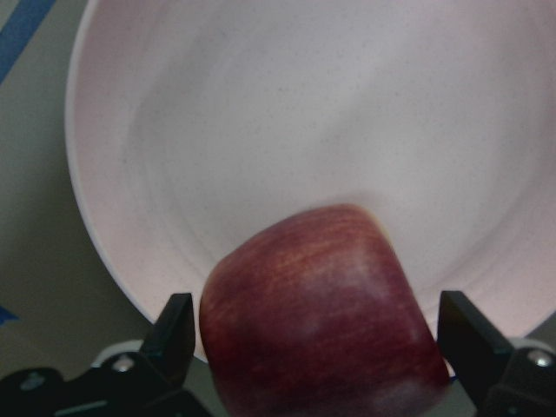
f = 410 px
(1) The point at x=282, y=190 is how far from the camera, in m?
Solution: 0.163 m from the camera.
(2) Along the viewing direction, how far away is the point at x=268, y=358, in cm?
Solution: The depth is 11.8 cm.
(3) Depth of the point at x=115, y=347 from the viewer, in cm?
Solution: Close to 15.0 cm.
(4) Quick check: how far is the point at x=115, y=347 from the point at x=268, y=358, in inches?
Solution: About 2.6 in apart.
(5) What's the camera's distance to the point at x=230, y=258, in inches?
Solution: 5.5 in or so.
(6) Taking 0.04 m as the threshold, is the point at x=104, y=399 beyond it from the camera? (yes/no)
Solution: Yes
